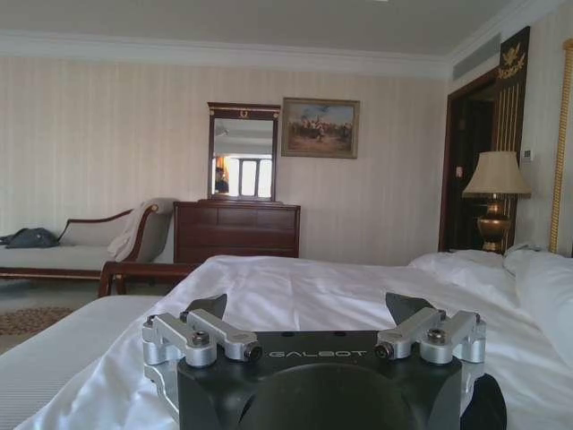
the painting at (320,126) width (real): 79.1 centimetres
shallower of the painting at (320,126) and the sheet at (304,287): the sheet
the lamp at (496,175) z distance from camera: 241.1 centimetres
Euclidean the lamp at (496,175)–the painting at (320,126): 181.1 centimetres
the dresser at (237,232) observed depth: 323.7 centimetres
